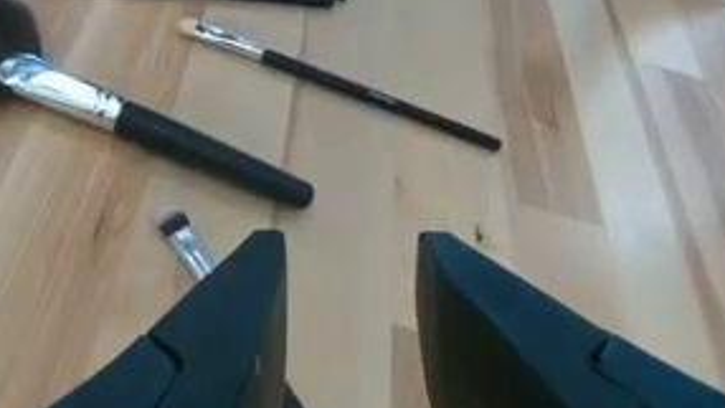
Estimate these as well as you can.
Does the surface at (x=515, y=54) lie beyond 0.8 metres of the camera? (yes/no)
no
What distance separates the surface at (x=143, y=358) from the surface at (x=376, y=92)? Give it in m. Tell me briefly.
Roughly 0.280 metres in a straight line.
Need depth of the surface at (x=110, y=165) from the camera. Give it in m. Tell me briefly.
0.271 metres.
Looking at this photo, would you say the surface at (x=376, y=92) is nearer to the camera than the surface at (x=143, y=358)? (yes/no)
no
